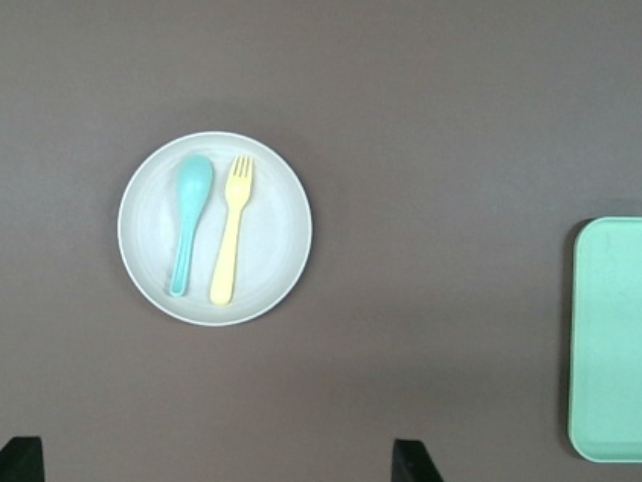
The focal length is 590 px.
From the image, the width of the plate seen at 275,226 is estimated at 20.0 centimetres.
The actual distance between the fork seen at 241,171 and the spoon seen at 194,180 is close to 5.0 centimetres.
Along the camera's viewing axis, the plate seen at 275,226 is 62.4 centimetres out.
